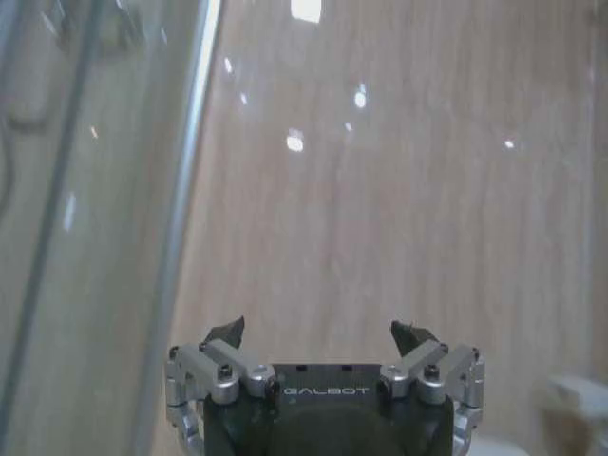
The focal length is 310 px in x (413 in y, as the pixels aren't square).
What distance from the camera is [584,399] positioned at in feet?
2.115

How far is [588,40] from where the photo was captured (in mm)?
856

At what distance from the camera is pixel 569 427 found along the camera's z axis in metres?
0.672

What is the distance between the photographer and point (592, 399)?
2.108 ft

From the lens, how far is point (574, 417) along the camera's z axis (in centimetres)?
67.8

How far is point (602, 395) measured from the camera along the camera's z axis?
2.107ft
